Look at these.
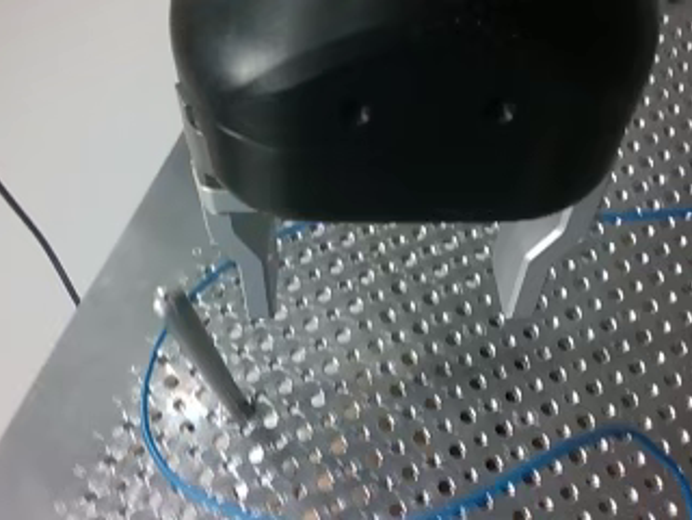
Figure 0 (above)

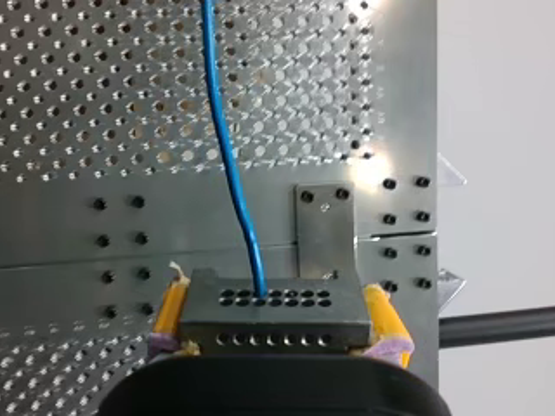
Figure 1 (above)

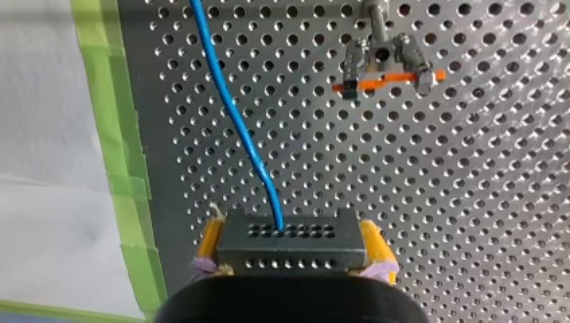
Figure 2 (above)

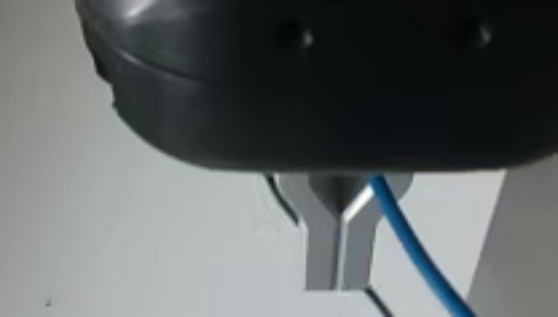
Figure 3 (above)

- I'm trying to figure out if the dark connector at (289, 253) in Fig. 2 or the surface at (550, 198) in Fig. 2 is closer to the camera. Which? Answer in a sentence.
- The dark connector at (289, 253) in Fig. 2 is nearer the lens.
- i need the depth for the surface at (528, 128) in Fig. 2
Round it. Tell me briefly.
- Close to 31 cm.
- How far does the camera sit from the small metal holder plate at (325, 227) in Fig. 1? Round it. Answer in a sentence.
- It's 44 cm away.
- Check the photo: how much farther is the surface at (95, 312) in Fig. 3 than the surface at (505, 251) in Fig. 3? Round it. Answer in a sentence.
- Depth difference is 95 cm.
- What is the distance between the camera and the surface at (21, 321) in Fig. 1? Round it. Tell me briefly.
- Approximately 42 cm.
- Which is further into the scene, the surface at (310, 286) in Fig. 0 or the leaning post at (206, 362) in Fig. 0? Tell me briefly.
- the surface at (310, 286) in Fig. 0
